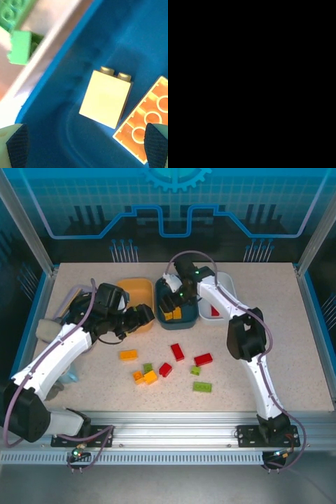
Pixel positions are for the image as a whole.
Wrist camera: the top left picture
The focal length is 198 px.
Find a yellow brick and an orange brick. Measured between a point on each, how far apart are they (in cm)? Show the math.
Yellow brick: at (105, 98), depth ≈ 15.6 cm
Orange brick: at (156, 116), depth ≈ 15.3 cm
Offset across the image ≈ 4.1 cm
Depth offset = 15.6 - 15.3 = 0.3 cm
Straight-line distance = √(offset across the image² + depth offset²) = √(4.1² + 0.3²) = 4.1 cm
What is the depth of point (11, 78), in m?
0.217
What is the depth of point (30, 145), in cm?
15.4
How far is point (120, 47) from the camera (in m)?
0.185
